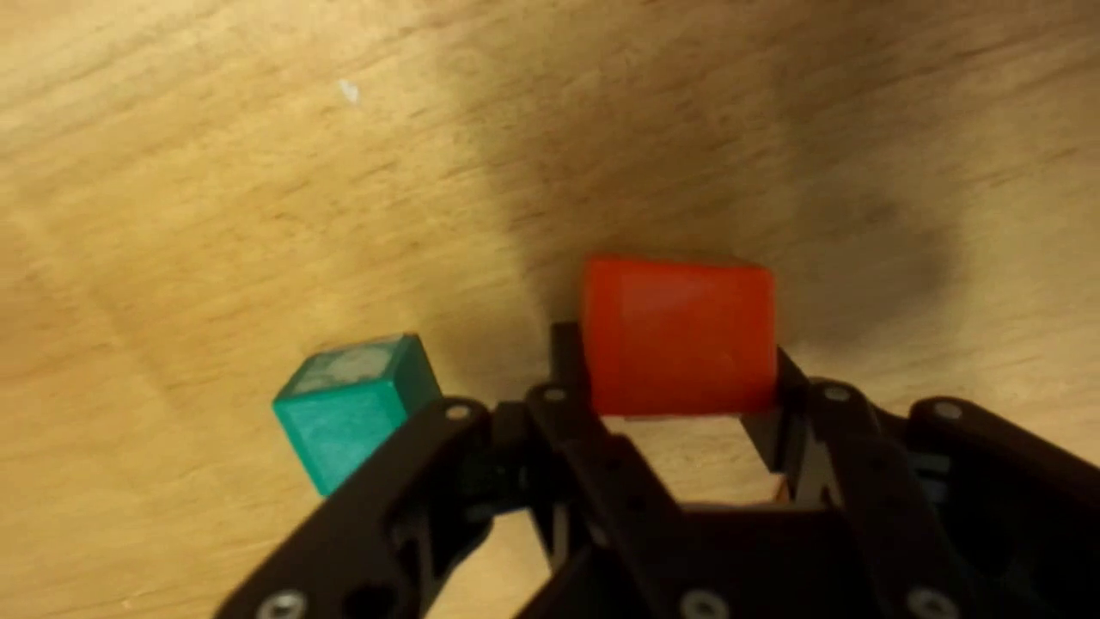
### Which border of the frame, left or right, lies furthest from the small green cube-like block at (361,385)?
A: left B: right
B

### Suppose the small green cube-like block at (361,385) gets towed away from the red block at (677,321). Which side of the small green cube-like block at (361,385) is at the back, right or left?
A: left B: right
B

